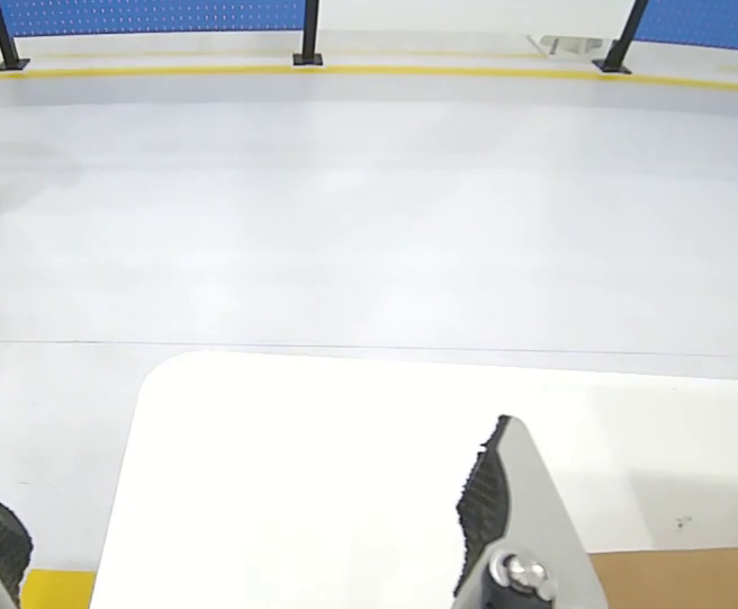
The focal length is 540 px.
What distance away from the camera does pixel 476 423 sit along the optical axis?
0.45m

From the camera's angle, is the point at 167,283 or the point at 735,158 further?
the point at 735,158

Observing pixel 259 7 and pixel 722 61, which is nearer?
pixel 259 7

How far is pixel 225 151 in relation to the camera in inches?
80.23

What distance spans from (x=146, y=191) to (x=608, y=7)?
2.27 metres

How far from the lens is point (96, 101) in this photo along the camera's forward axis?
7.226ft

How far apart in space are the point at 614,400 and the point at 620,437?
0.129 feet

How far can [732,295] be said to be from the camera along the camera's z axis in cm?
185.2

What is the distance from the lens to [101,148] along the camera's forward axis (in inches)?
76.20

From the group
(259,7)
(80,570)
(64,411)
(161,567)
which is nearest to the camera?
(161,567)

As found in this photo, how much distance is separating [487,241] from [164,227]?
3.279 feet

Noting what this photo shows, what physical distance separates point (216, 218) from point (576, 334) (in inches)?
42.44

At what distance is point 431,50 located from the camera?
9.339ft

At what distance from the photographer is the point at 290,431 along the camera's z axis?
411mm

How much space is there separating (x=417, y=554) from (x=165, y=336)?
110.1cm

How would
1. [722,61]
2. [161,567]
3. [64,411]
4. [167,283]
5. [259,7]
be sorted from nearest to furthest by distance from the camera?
[161,567], [64,411], [167,283], [259,7], [722,61]

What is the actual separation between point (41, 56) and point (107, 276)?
168.6 centimetres

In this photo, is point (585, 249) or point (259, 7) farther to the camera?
point (259, 7)

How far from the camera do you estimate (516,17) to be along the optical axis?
2.82 m

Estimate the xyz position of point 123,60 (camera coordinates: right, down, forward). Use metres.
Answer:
(-1.147, -1.181, 2.531)

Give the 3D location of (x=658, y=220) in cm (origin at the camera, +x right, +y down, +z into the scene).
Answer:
(93.1, -26.4, 210.6)

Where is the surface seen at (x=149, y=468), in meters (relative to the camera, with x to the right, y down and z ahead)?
(-0.155, 0.117, 0.359)

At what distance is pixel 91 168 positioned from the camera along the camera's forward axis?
5.996 feet
